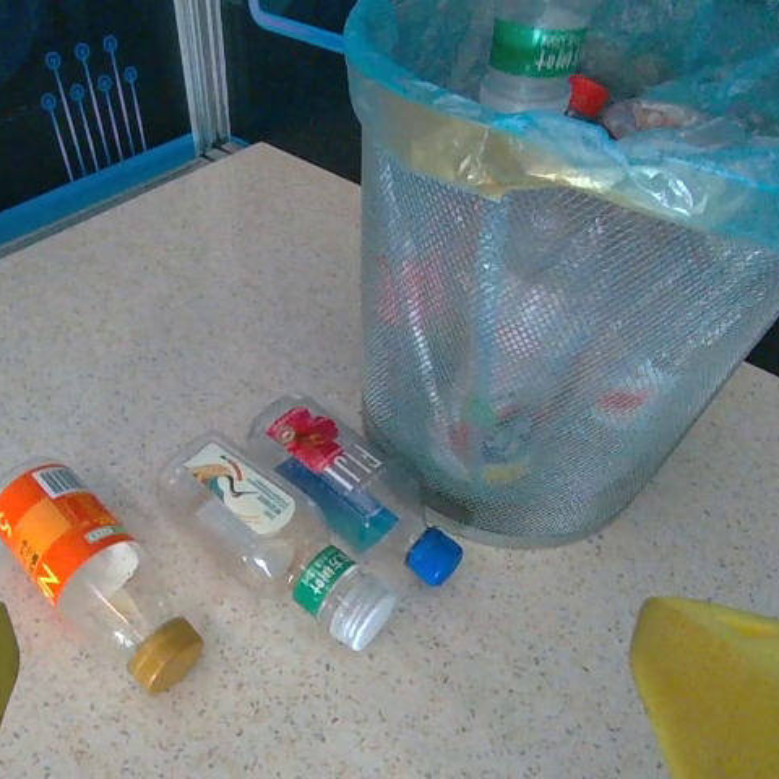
To separate the gold cap at [166, 656] from the gripper, is it good advice to move the gold cap at [166, 656] toward the camera image's left? -> yes
When the crinkly light-blue plastic bag at [700, 154] is dragged toward the photo's centre, which side of it trails, right or left? -> right
